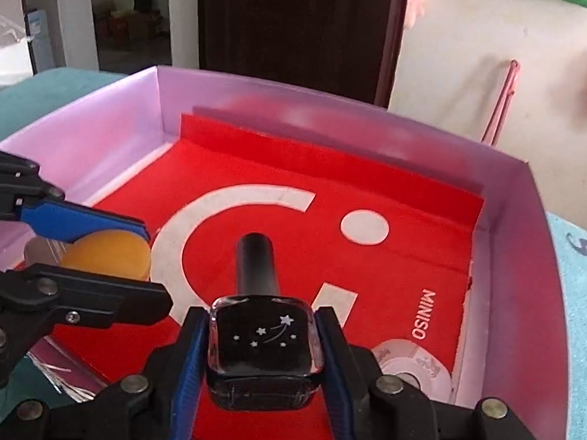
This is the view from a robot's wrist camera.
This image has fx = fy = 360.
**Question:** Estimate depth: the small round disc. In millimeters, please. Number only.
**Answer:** 129

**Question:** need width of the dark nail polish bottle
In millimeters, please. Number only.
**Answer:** 32

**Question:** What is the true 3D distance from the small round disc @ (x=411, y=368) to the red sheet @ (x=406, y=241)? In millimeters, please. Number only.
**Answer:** 106

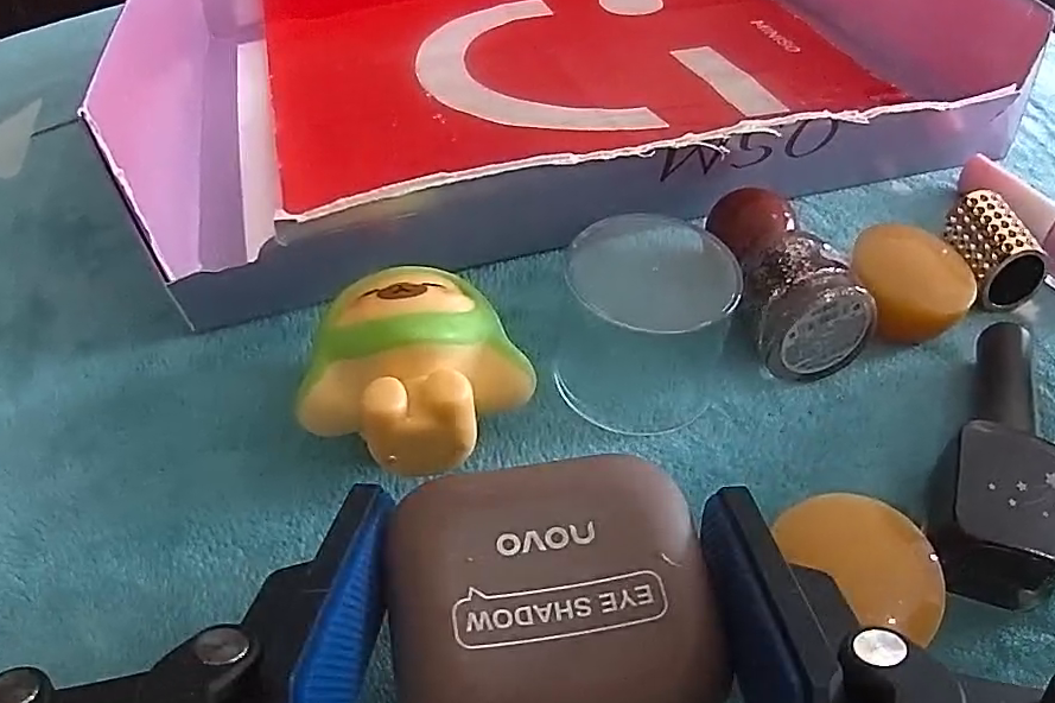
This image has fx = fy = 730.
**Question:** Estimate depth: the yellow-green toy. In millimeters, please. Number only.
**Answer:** 131

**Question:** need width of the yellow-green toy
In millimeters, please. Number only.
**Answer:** 40

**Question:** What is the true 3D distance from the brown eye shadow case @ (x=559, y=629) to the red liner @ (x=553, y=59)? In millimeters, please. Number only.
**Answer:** 245

